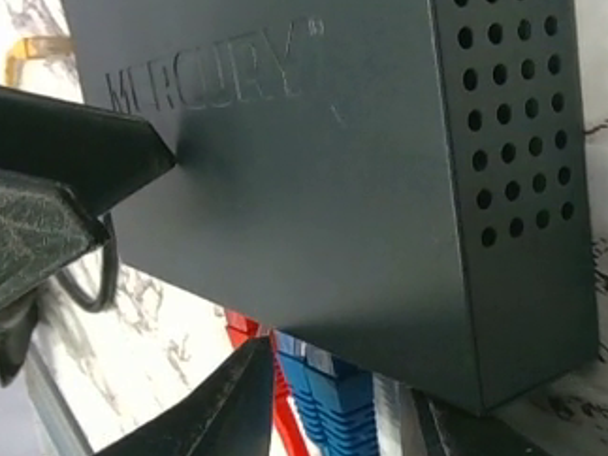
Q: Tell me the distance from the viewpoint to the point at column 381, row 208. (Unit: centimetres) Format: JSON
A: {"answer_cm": 10.4}
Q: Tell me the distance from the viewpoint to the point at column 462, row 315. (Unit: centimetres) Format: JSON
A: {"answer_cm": 9.4}
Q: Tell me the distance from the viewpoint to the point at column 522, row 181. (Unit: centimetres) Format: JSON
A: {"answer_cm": 9.5}
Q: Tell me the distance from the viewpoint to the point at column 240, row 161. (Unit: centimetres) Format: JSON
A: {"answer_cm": 13.9}
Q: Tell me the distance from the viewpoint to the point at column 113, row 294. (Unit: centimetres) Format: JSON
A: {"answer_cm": 35.9}
